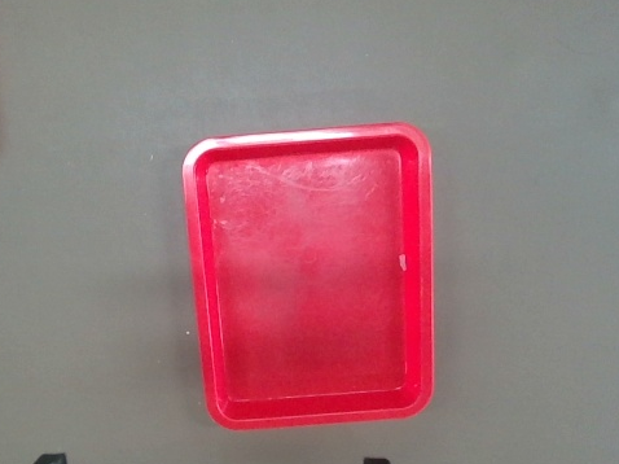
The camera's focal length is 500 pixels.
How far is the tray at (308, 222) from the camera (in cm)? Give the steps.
True size ≈ 33.3 cm
Edges: (304, 131), (326, 423)
Size in the image = √((326 - 304)² + (423 - 131)²) = 293 px
Distance from the camera = focal length × true size / size in the image = 500 × 33.3 / 293 = 56.8 cm
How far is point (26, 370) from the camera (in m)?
0.607
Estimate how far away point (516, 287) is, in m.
0.583
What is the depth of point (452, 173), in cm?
55.8
